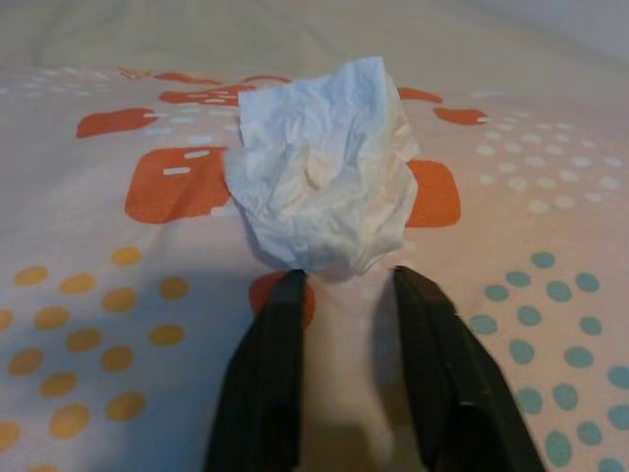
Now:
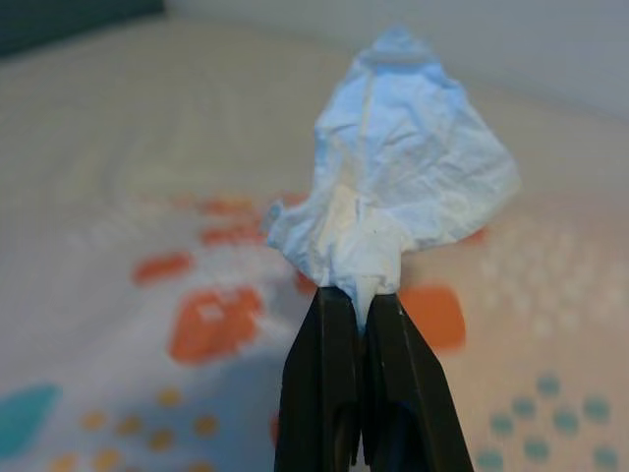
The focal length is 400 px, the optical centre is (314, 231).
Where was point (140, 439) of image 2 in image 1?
[89, 297]
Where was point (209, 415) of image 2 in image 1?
[174, 274]
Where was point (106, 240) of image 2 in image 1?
[44, 96]
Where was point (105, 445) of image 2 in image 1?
[46, 303]
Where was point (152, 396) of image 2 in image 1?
[104, 254]
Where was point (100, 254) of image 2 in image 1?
[36, 109]
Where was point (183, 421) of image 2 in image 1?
[142, 280]
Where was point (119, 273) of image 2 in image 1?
[61, 128]
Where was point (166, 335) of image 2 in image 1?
[120, 191]
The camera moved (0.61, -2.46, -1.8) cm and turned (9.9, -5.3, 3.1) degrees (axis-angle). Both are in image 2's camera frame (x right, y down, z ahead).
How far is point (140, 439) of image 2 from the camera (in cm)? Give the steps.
In image 1: (89, 297)
Lens distortion: small
Corrected for the turn = (89, 297) rotated by (-9.9, 5.3, -3.1) degrees = (132, 377)
Parallax in y = 377 − 439 = -62 px
Pixels from centre = 377 − 231 = 146 px
Depth = (focal length × move down − pixels from centre × move ahead) / parallax = (400 × (-2.46) − 146 × (-1.8)) / (-62) = (-984 − (-262.8)) / (-62) = -721.2 / (-62) = 11.6 cm
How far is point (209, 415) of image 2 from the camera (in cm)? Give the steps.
In image 1: (174, 274)
Lens distortion: small
Corrected for the turn = (174, 274) rotated by (-9.9, 5.3, -3.1) degrees = (215, 350)
Parallax in y = 350 − 415 = -65 px
Pixels from centre = 350 − 231 = 119 px
Depth = (focal length × move down − pixels from centre × move ahead) / parallax = (400 × (-2.46) − 119 × (-1.8)) / (-65) = (-984 − (-214.2)) / (-65) = -769.8 / (-65) = 11.8 cm
